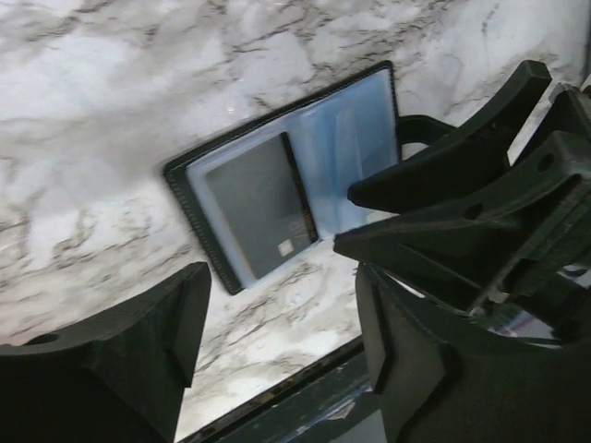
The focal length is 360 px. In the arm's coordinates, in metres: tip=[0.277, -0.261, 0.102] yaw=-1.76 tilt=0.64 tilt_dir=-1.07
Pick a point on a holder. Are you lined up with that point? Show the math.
Holder: pixel (261, 208)
Spot straight below the gripper: (221, 206)
Error right in the picture: about 0.025 m
Error up in the picture: about -0.006 m
Picture right, in the arm's axes = (cos(yaw), sin(yaw)) = (cos(-1.76), sin(-1.76)) = (-0.188, -0.982)
Picture up, in the arm's axes = (-sin(yaw), cos(yaw)) = (0.982, -0.188)
Move = error right * picture right + error up * picture up = 0.025 * (-0.188, -0.982) + (-0.006) * (0.982, -0.188) = (-0.011, -0.023) m
Target = tip + move = (0.277, -0.261) + (-0.011, -0.023) = (0.266, -0.284) m
Length of the move = sqrt((-0.011)^2 + (-0.023)^2) = 0.025 m
Lined up (within 0.02 m)? 0.025 >= 0.02, so no
